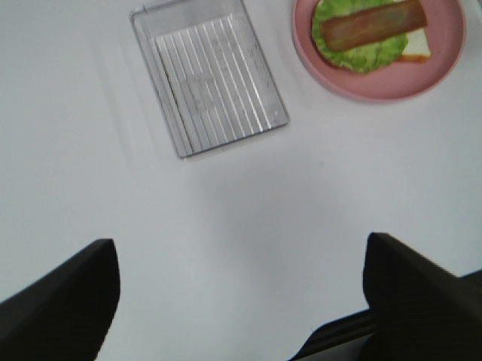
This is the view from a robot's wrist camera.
Q: Does the lettuce leaf lie closer than 30 centimetres to the tips of the claw?
A: No
Q: In the wrist camera image, what side-to-side and up-down translation aligns the tool tip with the pink plate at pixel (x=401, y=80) in cm? Count right and up as positive.
A: [20.5, 0.4]
Q: What is the distance between the camera and the pink plate in cm?
A: 46.4
